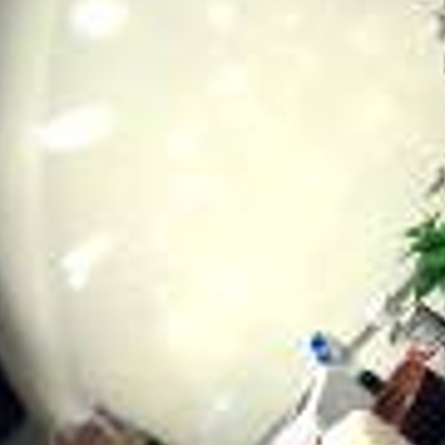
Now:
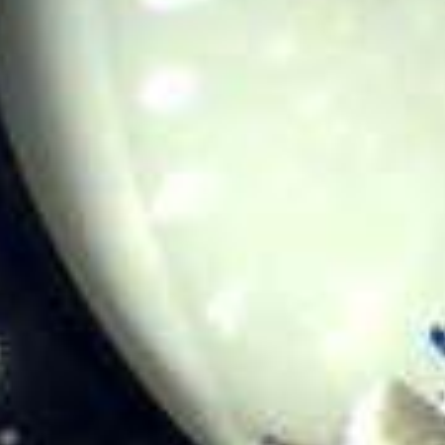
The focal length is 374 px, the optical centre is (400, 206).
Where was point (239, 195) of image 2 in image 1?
[149, 155]
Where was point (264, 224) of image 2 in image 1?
[164, 192]
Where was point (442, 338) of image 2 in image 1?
[321, 345]
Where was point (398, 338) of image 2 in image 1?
[266, 336]
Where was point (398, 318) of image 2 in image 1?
[271, 317]
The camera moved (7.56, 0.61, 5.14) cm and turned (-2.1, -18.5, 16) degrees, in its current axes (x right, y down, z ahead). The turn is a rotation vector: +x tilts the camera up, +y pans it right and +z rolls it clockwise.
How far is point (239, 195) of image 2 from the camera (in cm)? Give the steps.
In image 1: (149, 155)
Lens distortion: too large to triangulate
Depth ≈ 103.2 cm
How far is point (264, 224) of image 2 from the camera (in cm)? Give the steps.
In image 1: (164, 192)
Lens distortion: too large to triangulate
Depth ≈ 106.2 cm
